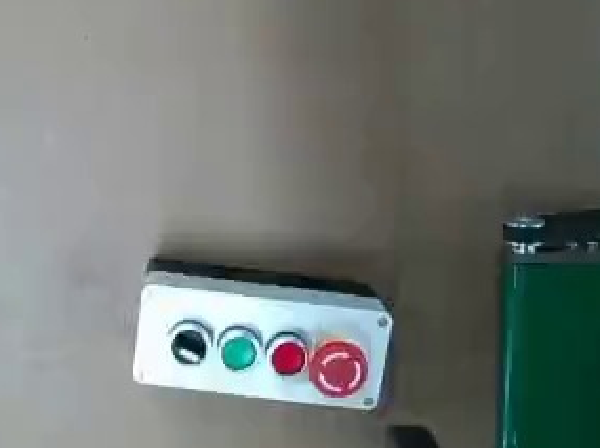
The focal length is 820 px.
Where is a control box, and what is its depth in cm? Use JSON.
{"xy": [236, 331], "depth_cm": 54.6}
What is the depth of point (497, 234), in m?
0.610
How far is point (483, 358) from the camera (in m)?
0.627
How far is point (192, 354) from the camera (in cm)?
53.9
